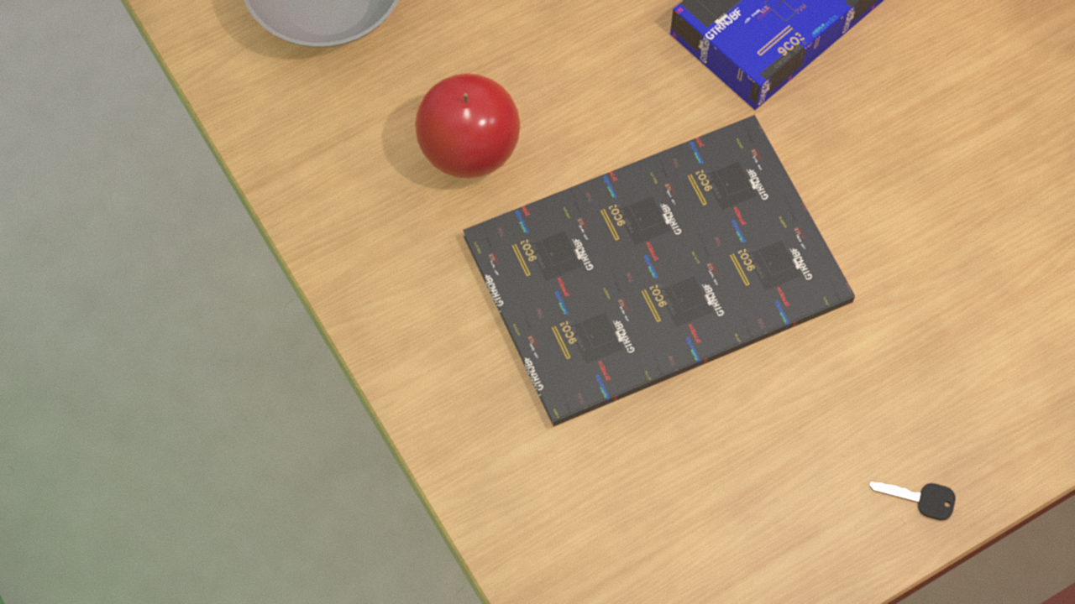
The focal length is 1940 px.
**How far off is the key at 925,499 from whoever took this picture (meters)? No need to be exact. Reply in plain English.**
Estimated at 1.3 m.

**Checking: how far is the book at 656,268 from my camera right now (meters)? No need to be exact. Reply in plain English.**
Close to 1.4 m.

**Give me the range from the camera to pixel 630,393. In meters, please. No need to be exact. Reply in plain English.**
It's 1.3 m away.

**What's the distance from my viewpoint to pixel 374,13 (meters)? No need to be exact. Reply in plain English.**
I'd say 1.5 m.

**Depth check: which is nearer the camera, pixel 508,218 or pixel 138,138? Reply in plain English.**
Pixel 508,218 is closer.

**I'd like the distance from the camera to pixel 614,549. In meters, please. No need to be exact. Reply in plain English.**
Around 1.3 m.

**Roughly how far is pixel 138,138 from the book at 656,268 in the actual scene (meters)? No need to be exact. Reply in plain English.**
Estimated: 0.9 m.

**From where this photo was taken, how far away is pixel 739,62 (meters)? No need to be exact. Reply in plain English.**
About 1.4 m.

